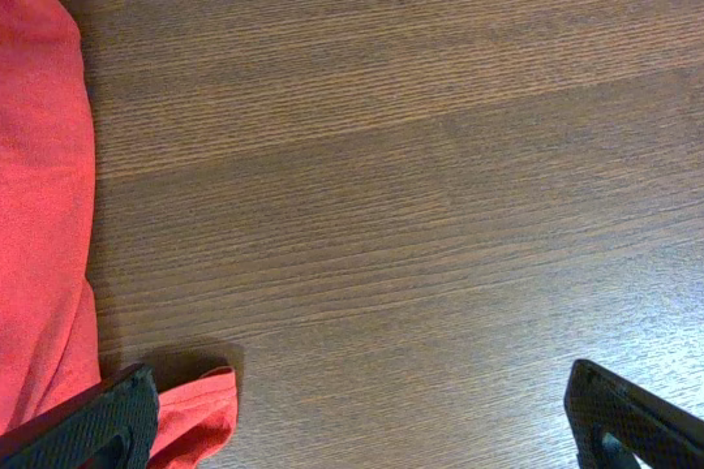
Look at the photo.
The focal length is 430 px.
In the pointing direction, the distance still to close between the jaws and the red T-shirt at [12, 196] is 130 millimetres.
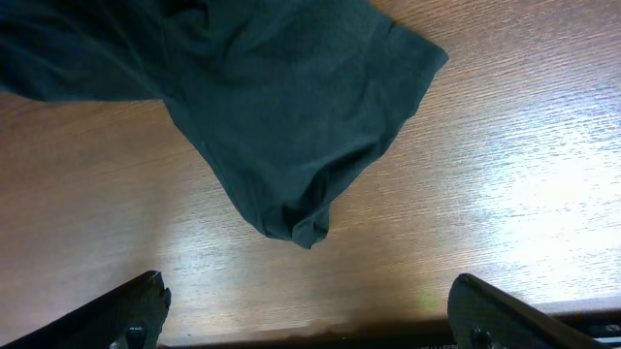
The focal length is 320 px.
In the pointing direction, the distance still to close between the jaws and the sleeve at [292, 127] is 169 millimetres.
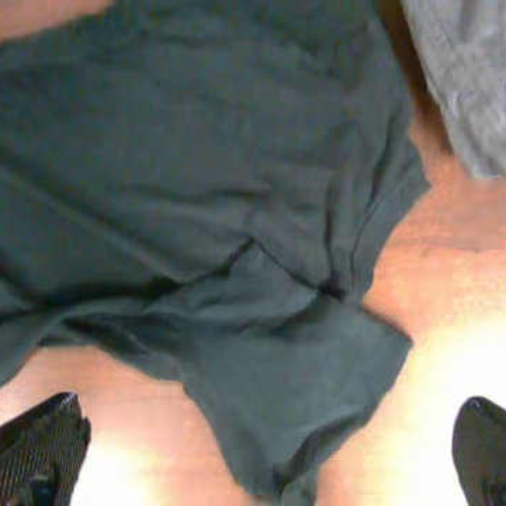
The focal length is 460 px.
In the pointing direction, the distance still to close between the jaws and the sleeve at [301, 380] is 244 millimetres.
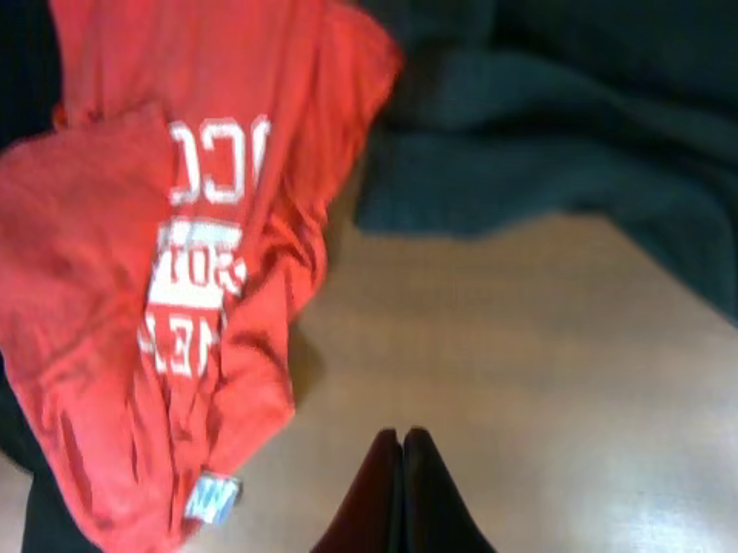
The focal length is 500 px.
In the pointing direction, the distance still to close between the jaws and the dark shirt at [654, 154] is 269 millimetres.
